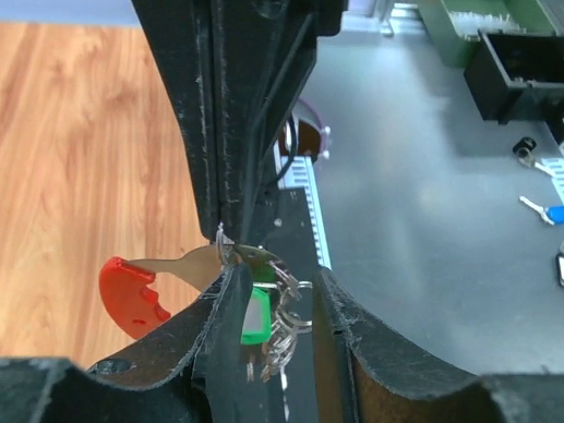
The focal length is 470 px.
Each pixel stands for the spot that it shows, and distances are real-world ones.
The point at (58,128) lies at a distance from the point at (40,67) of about 12 centimetres.
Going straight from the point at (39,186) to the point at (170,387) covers 54 centimetres.
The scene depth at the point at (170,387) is 6 centimetres.
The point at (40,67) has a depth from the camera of 64 centimetres.
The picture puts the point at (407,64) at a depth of 75 centimetres.
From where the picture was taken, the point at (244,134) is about 14 centimetres away.
